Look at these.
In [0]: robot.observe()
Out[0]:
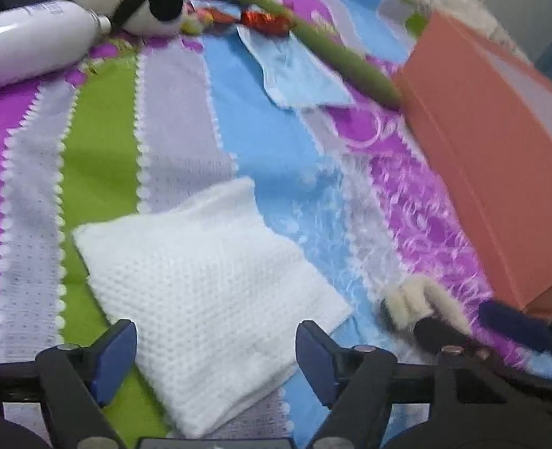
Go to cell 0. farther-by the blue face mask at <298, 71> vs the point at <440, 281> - 10.3 cm
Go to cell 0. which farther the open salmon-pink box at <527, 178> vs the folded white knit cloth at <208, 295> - The open salmon-pink box
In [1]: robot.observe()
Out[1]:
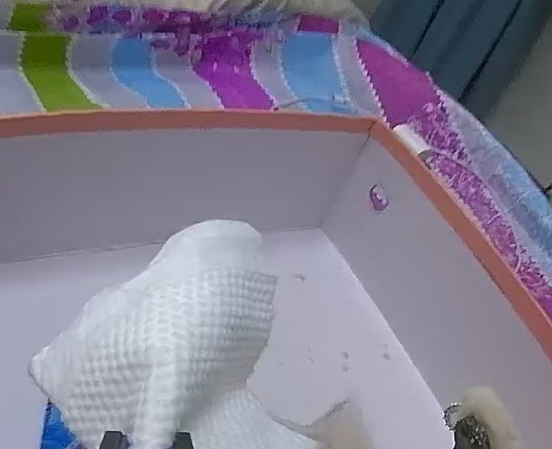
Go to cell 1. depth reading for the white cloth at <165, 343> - 15.6 cm
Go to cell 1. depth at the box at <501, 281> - 36.7 cm
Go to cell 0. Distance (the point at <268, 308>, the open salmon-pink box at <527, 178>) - 21.7 cm
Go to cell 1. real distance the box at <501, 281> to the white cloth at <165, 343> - 27.7 cm
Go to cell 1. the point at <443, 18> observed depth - 218.4 cm
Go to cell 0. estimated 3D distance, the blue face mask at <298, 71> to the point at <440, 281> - 23.6 cm
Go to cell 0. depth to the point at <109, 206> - 20.7 cm
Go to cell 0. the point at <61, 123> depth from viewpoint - 23.7 cm
